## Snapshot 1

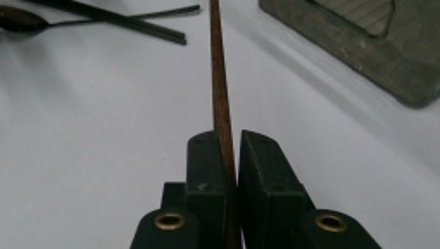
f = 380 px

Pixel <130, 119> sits 9.7 inches from the camera.
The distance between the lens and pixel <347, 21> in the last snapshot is 9.2 inches.
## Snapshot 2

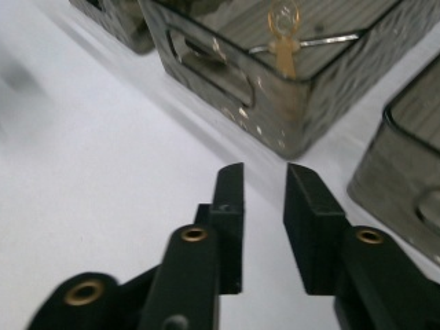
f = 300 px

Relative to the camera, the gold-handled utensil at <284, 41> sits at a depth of 10.4 inches.
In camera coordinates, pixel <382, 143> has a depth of 5.2 inches.
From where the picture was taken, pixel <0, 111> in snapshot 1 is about 10.4 inches away.
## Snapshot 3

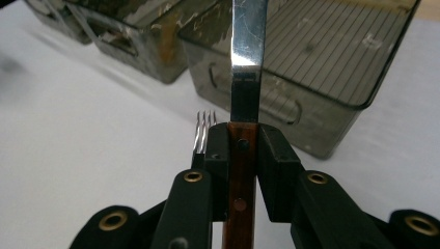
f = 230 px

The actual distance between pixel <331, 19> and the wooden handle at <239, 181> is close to 11.6 inches.
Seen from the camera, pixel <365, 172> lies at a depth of 7.1 inches.
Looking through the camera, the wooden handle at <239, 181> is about 3.6 inches away.
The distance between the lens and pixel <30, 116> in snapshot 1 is 10.1 inches.
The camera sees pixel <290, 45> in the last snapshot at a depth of 10.9 inches.
